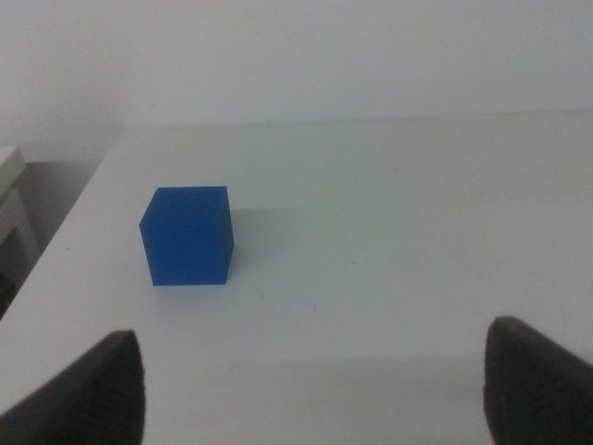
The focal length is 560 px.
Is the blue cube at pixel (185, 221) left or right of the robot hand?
Left.
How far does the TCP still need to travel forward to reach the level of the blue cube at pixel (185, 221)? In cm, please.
23.9 centimeters.
